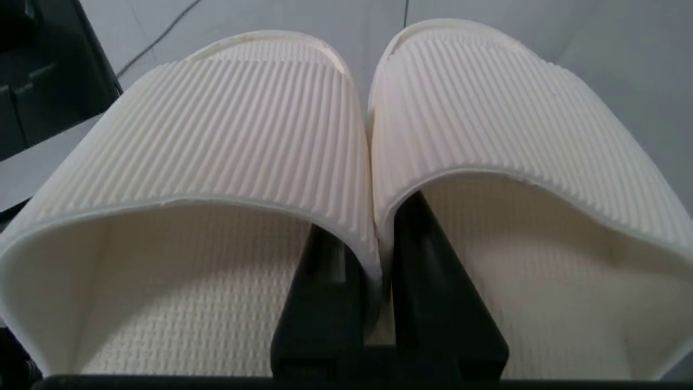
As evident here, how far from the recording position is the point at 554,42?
352 millimetres

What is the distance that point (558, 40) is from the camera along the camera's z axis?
35.2 cm

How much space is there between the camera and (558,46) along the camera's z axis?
350 millimetres
